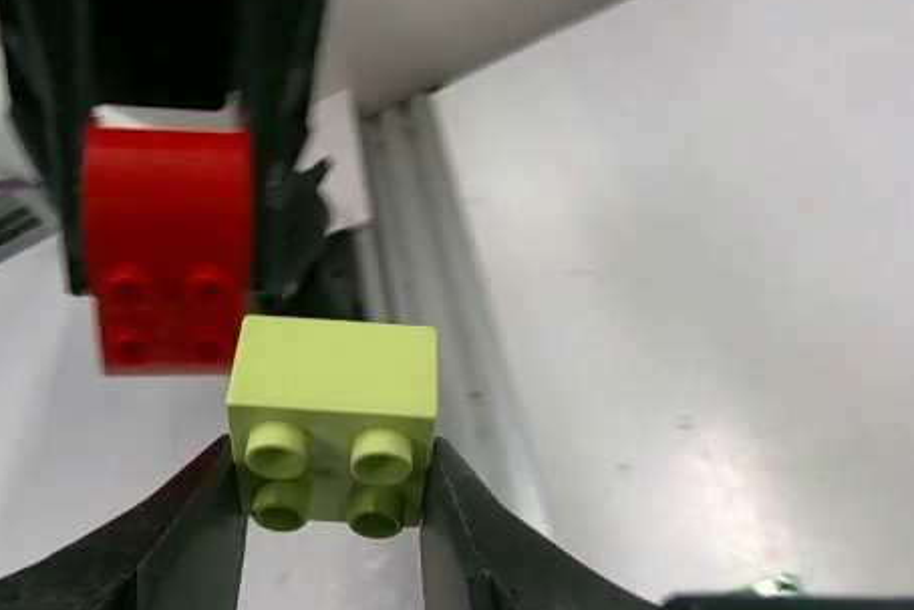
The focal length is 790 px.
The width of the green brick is 0.031 m.
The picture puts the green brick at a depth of 0.116 m.
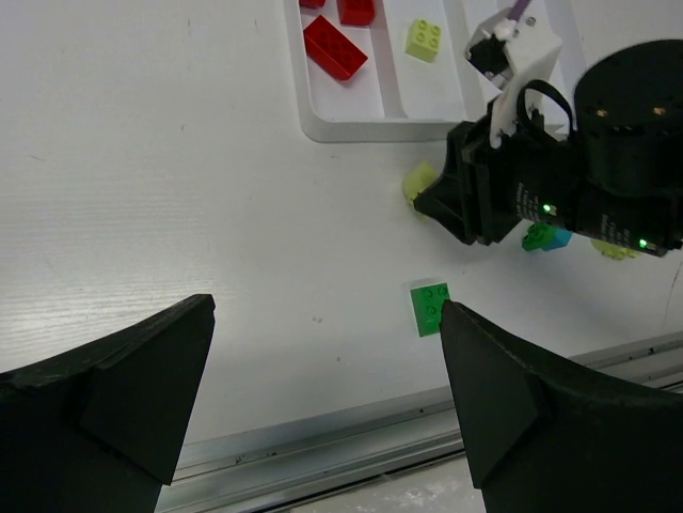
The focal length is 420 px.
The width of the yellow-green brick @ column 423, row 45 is 0.036 m.
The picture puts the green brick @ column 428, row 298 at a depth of 0.401 m.
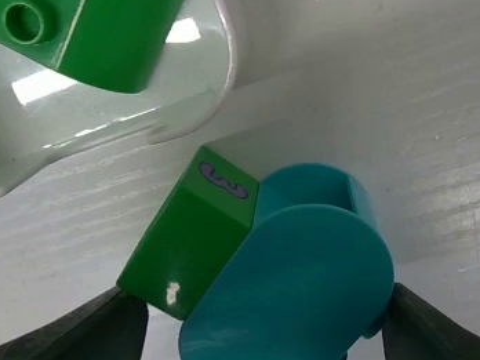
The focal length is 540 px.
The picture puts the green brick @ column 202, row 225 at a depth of 0.123 m.
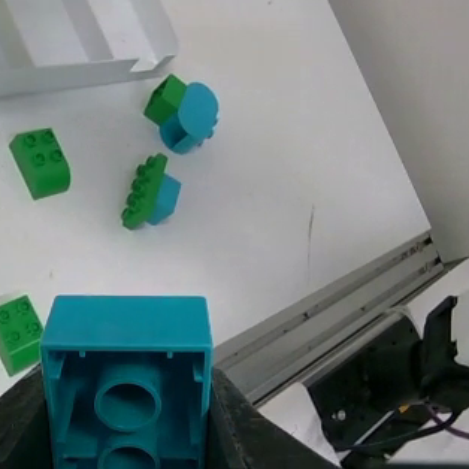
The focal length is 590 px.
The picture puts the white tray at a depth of 0.477 m.
